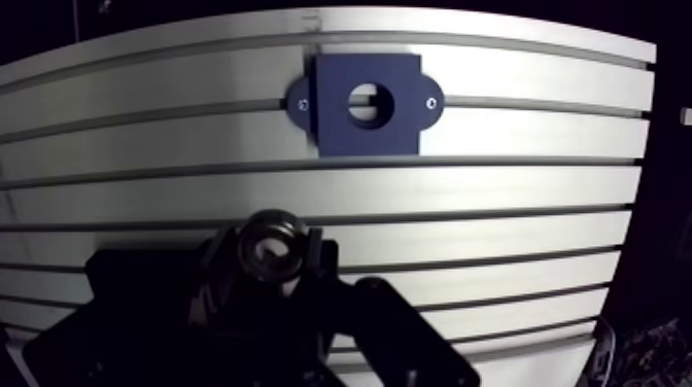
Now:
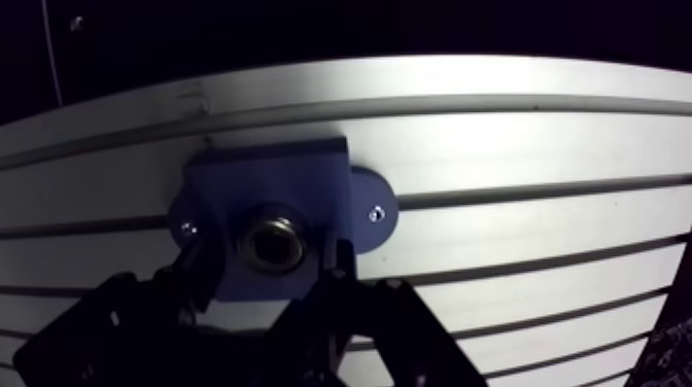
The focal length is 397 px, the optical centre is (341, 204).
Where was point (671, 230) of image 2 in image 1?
[632, 152]
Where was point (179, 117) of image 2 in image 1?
[303, 31]
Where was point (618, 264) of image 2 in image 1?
[593, 172]
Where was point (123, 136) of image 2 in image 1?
[253, 42]
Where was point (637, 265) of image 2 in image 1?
[608, 176]
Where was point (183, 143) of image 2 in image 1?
[303, 48]
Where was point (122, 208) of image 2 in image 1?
[242, 94]
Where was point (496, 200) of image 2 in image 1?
[504, 107]
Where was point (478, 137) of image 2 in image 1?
[492, 62]
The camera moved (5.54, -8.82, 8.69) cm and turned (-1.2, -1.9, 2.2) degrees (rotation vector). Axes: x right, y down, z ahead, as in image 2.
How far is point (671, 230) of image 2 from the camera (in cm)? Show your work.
Match in image 1: (632, 152)
Lens distortion: too large to triangulate
Depth by eye ≈ 21.3 cm
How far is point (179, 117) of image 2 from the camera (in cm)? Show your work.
Match in image 1: (303, 31)
Lens distortion: too large to triangulate
Depth by eye ≈ 17.9 cm
